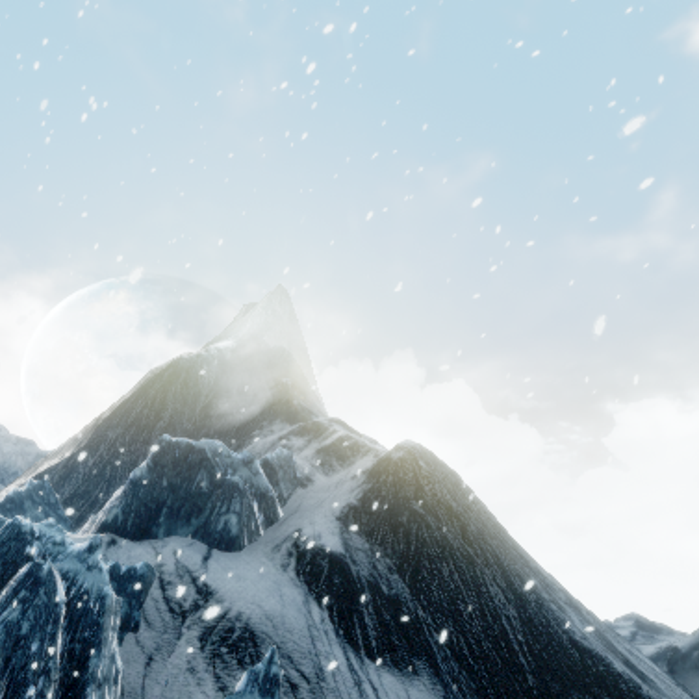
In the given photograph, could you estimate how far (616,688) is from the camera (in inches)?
656

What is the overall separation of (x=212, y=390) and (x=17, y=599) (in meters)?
30.8

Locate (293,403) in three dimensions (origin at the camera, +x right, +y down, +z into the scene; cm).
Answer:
(-345, 370, 3805)

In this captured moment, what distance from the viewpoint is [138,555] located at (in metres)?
18.5

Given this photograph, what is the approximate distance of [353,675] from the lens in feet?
47.5

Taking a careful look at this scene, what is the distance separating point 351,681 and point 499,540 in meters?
10.5

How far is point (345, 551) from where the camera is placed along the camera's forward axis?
63.7ft

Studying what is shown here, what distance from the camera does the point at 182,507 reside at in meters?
21.3

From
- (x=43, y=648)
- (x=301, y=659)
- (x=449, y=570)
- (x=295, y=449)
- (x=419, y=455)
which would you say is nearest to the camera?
(x=43, y=648)

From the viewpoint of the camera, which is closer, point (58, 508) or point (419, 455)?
point (419, 455)

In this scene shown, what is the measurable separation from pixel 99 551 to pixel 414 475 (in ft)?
39.2

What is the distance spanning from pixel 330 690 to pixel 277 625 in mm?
2536

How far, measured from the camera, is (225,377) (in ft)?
147

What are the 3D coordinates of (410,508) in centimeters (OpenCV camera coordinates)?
(231, 607, 2165)

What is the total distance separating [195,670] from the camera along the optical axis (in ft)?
46.2

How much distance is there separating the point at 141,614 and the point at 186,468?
7110 millimetres

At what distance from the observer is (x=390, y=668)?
50.5ft

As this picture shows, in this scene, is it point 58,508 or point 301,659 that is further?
point 58,508

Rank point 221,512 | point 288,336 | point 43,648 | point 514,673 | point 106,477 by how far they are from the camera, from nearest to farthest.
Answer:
point 43,648
point 514,673
point 221,512
point 106,477
point 288,336

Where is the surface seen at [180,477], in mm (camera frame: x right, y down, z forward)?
(-6144, 4867, 22097)

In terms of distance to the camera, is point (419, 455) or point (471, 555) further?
point (419, 455)

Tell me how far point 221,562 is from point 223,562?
57 mm

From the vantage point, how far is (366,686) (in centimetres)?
1426
